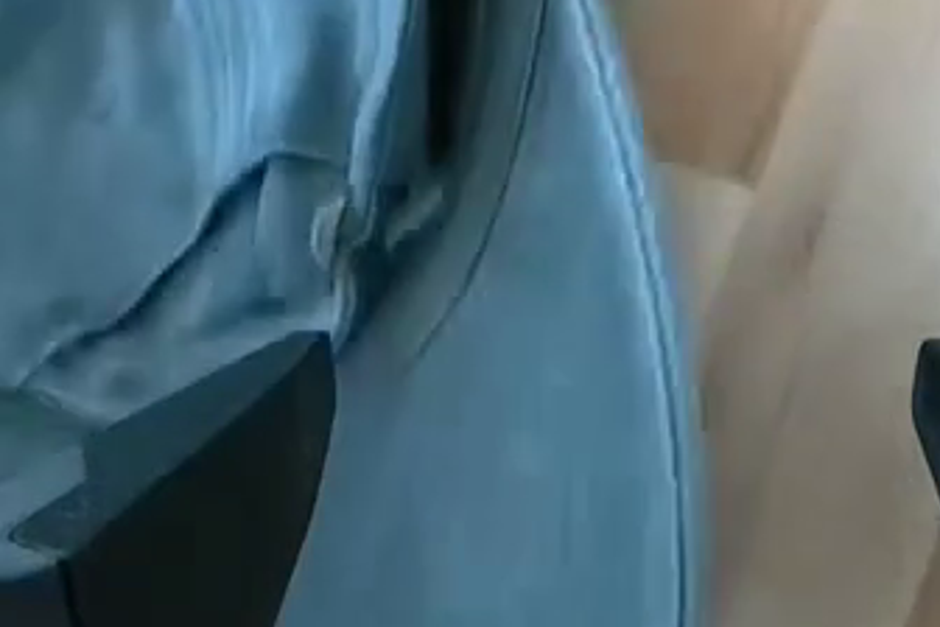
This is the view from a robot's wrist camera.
### Estimate the left/right move needed to align the gripper with the grey cloth located at <85, 194>. Reply in plain English.
Something like 4.2in to the left.

### How far must you still advance to be level with the grey cloth located at <85, 194>? Reply in plain English.
Looks like 3.0in.

